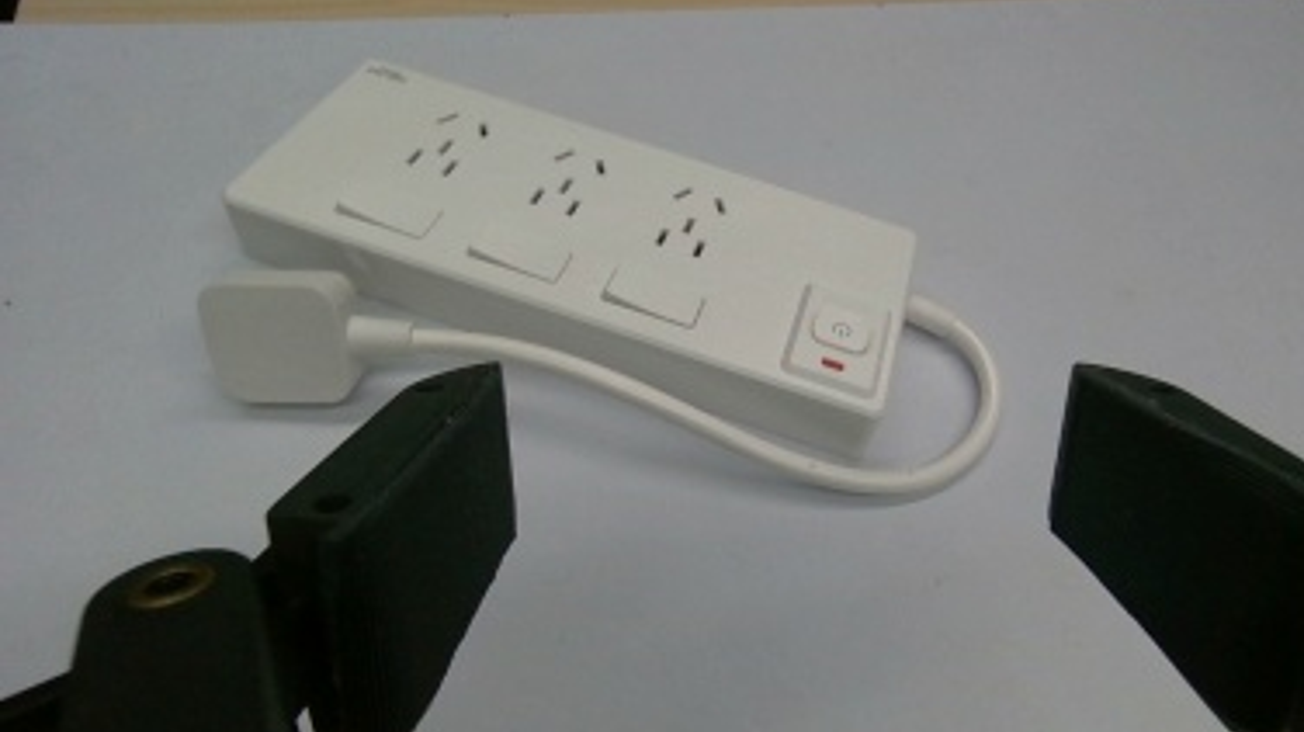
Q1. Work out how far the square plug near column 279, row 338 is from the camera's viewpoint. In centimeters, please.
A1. 20.1cm

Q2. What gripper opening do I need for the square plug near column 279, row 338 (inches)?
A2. 1.4in

